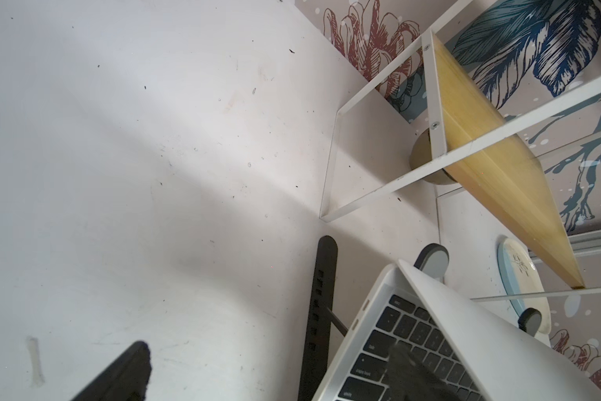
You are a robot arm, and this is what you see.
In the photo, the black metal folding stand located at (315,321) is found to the right of the gripper.
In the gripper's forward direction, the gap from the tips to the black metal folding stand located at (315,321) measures 5.4 inches.
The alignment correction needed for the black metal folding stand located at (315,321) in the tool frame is 1.9 inches to the right and 5.6 inches down.
